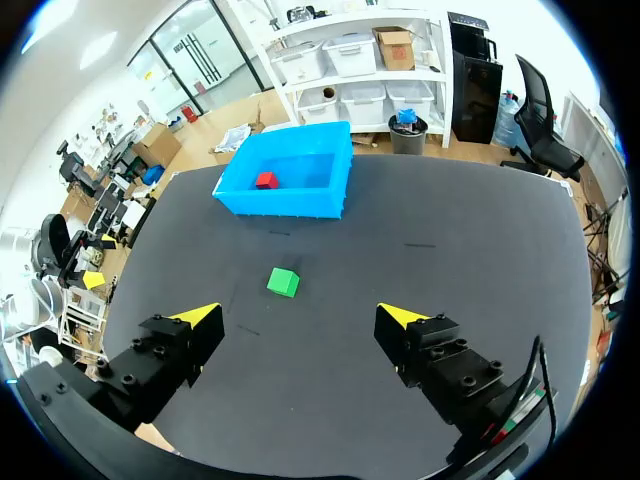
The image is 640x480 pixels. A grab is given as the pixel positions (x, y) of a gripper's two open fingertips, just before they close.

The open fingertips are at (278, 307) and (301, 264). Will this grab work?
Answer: Yes

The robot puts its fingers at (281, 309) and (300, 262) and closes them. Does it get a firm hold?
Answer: Yes

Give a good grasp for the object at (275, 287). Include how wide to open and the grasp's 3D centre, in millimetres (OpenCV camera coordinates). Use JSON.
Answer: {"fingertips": [[269, 309], [308, 263]], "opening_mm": 83, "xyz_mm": [-26, 72, 282]}

